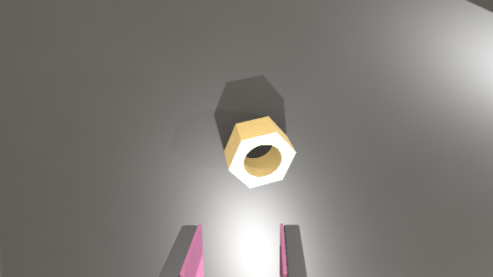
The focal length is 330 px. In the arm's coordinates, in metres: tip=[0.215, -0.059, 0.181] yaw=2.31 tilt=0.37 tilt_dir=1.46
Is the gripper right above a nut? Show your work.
Nut: at (263, 164)
Going straight down, the gripper lands at: (210, 110)
Offset right in the picture ≈ 0.032 m
Offset up in the picture ≈ -0.041 m
Picture right, in the arm's axes = (cos(yaw), sin(yaw)) = (cos(2.31), sin(2.31)) = (-0.674, 0.739)
Picture up, in the arm's axes = (-sin(yaw), cos(yaw)) = (-0.739, -0.674)
Move = offset right × picture right + offset up × picture up = 0.032 × (-0.674, 0.739) + (-0.041) × (-0.739, -0.674) = (0.009, 0.051) m
Goal = tip + move = (0.215, -0.059) + (0.009, 0.051) = (0.224, -0.008) m
Distance to move = √(0.009² + 0.051²) = 0.052 m
Lined up (within 0.02 m)? 0.052 ≥ 0.02, so no
